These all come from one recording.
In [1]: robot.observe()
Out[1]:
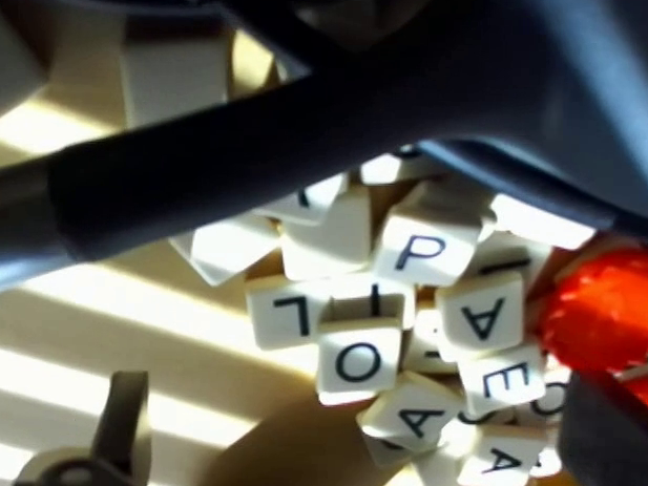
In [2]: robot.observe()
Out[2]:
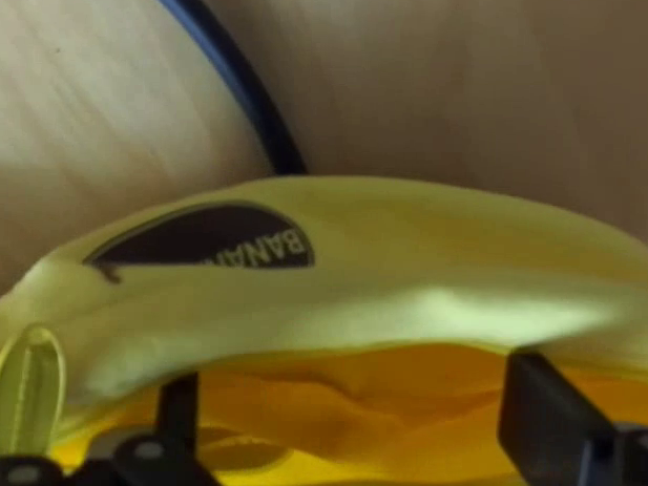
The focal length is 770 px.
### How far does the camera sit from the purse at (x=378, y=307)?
14.5 centimetres

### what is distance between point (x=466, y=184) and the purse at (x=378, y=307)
7.7 centimetres

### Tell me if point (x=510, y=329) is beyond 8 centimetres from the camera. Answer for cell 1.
yep

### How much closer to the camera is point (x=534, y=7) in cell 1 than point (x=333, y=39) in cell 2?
6.1 centimetres

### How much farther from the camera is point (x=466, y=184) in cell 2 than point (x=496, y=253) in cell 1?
3.8 centimetres

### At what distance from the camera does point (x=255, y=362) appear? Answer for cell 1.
18.2 centimetres

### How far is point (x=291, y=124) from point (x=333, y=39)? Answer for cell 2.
2.3 centimetres

